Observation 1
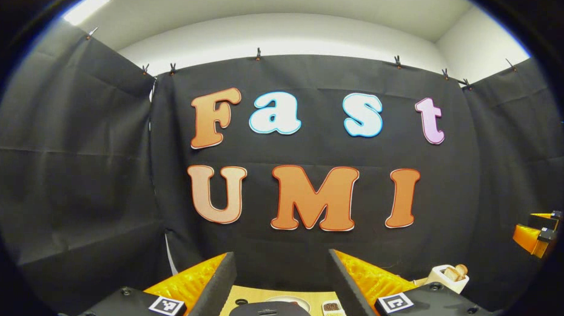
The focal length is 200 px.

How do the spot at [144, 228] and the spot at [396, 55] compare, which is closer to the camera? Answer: the spot at [144, 228]
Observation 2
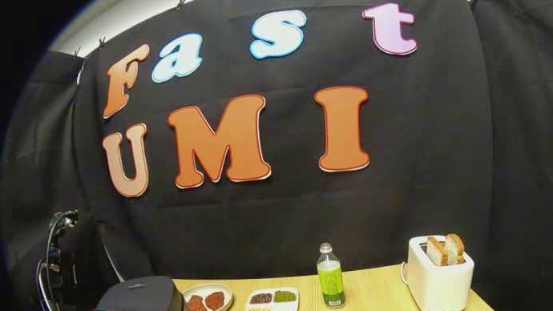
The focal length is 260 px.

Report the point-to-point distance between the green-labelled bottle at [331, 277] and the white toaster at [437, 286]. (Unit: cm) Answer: Roughly 26.4 centimetres in a straight line.
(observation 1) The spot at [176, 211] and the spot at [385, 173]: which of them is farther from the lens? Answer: It's the spot at [176, 211].
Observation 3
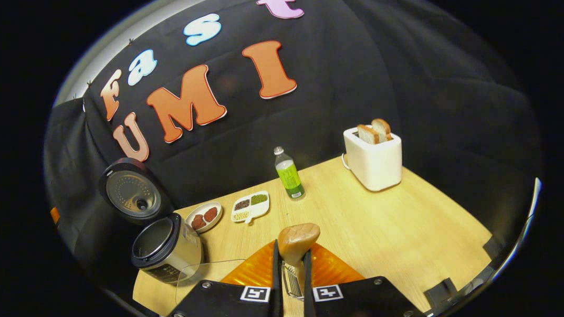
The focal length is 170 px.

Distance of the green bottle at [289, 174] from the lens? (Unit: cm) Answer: Roughly 52.4 centimetres from the viewpoint.
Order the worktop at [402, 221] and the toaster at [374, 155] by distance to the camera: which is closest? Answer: The closer one is the worktop.
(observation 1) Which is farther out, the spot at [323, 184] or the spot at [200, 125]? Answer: It's the spot at [200, 125].
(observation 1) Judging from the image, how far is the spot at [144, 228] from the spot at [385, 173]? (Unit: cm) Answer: That's roughly 122.0 centimetres.
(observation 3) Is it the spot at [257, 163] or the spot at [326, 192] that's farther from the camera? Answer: The spot at [257, 163] is the farther one.
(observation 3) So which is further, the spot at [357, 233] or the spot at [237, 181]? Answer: My answer is the spot at [237, 181].
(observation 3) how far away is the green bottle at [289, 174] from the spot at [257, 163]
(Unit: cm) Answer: About 33.3 centimetres.
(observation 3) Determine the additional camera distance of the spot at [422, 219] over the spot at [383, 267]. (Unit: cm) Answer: 5.2 centimetres more distance.
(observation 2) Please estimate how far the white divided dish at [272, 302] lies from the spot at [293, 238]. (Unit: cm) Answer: Roughly 29.1 centimetres.
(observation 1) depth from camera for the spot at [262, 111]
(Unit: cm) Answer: Roughly 90.3 centimetres.
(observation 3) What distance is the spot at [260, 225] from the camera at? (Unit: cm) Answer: I'd estimate 50.1 centimetres.
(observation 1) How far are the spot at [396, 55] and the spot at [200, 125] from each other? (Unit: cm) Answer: Approximately 128.5 centimetres.
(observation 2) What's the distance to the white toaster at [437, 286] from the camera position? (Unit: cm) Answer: Around 39.1 centimetres.
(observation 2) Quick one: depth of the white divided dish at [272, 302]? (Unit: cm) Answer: Approximately 63.9 centimetres.
